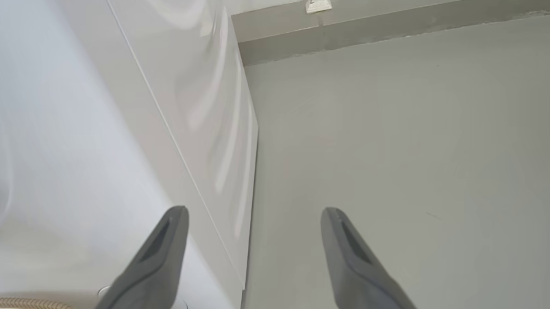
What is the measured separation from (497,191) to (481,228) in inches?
3.19

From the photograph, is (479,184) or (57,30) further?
(479,184)

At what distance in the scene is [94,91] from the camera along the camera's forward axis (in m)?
0.201

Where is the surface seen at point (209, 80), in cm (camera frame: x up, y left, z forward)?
(9.1, 8.3, 42.3)

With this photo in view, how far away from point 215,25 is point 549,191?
54.5cm

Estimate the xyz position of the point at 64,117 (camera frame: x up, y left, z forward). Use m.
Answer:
(0.024, 0.138, 0.212)

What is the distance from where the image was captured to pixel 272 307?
0.448 meters

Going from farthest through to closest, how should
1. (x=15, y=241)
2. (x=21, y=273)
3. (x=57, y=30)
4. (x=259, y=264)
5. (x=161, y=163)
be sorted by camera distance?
(x=259, y=264), (x=21, y=273), (x=15, y=241), (x=161, y=163), (x=57, y=30)

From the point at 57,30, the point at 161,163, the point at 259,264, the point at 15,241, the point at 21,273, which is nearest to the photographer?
the point at 57,30

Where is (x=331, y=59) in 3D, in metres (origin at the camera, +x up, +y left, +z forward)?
(0.258, -0.150, 0.967)

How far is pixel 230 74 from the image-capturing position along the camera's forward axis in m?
0.543

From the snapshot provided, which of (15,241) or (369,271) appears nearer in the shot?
(369,271)

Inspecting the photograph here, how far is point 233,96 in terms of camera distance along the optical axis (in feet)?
1.813

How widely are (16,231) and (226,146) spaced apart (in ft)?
0.859

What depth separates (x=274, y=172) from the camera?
2.145 feet

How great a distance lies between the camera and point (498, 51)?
836 mm

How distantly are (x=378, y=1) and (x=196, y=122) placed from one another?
867mm

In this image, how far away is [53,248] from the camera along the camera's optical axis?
1.019 feet

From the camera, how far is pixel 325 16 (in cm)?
102.3

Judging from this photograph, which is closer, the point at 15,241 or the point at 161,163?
the point at 161,163

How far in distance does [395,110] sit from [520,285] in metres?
0.407

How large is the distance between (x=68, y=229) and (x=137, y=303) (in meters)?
0.275

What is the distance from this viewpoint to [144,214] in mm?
275
